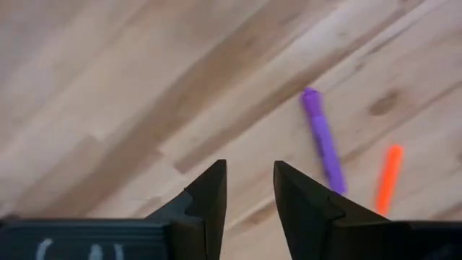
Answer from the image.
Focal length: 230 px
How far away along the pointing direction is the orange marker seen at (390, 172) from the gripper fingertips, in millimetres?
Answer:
137 mm
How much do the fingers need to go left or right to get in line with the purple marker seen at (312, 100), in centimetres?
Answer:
Right: 7.2 cm
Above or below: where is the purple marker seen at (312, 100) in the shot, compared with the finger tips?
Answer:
Above
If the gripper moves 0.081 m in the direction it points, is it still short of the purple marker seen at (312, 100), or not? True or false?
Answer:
True
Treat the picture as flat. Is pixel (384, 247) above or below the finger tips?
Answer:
Below
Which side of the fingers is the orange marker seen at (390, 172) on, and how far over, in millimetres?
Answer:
Right: 170 mm
